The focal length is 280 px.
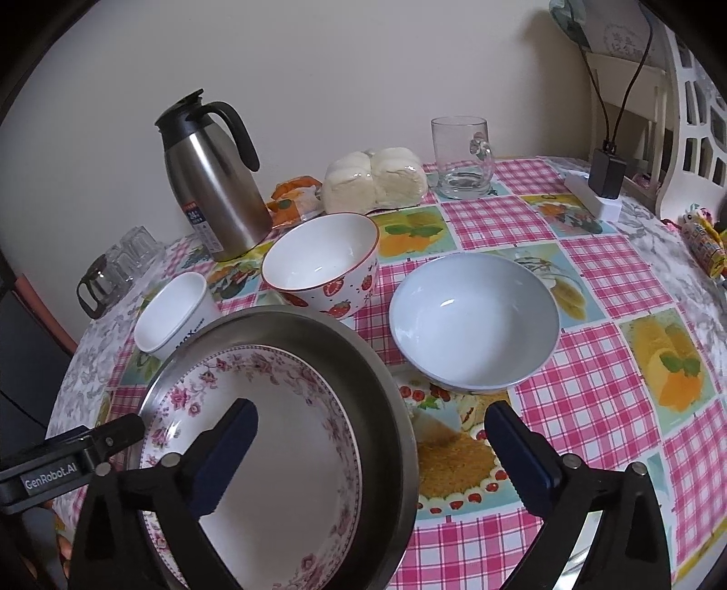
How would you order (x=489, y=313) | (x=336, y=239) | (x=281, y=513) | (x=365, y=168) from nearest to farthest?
(x=281, y=513) → (x=489, y=313) → (x=336, y=239) → (x=365, y=168)

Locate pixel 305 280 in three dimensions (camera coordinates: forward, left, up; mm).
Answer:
(290, 67, 42)

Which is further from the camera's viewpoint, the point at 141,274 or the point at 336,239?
the point at 141,274

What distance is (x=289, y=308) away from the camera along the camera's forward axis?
19.0 cm

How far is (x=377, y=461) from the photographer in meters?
0.118

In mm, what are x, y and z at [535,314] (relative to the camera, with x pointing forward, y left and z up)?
(173, -118, 4)

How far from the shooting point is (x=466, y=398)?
18.8cm

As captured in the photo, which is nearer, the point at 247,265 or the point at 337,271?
the point at 337,271

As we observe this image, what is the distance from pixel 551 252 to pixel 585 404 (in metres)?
0.176

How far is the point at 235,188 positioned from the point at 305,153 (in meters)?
0.196

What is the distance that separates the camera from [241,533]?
12.9cm

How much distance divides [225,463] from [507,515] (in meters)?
0.162

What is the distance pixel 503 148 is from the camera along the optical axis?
457mm

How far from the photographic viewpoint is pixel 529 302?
0.588 ft

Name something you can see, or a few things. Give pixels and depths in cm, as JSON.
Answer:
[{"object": "white square bowl", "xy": [175, 313], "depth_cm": 29.8}, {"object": "pale blue bowl", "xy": [475, 320], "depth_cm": 20.7}, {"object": "steel thermos jug", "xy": [214, 182], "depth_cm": 31.9}, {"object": "strawberry bowl", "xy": [323, 263], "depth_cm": 29.6}]

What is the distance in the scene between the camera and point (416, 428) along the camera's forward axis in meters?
0.182

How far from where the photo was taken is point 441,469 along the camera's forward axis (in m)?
0.160

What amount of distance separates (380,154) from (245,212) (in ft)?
0.724
